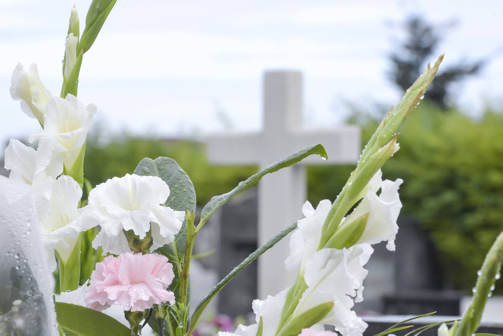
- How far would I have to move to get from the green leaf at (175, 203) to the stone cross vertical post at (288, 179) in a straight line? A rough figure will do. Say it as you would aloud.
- Two hundred seventy-four centimetres
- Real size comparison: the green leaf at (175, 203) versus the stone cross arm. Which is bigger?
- The stone cross arm
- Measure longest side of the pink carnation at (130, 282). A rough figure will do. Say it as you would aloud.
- Six centimetres
